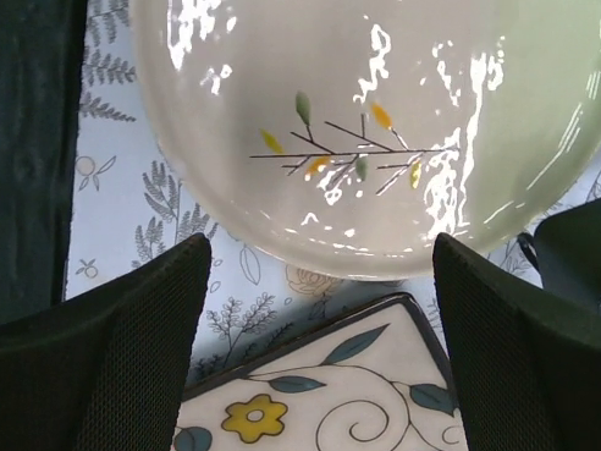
Q: Tell me if the fingertips are on the left or right side of the square flowered plate located at (357, 395) as seen in the image. Format: JSON
A: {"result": "left"}
Q: is the cream plate located at (381, 66) on the right or left of the robot hand in this shot? Format: JSON
A: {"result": "right"}
Q: Compared with the cream plate located at (381, 66), is the square flowered plate located at (357, 395) down or up in the picture? Format: JSON
A: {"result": "down"}
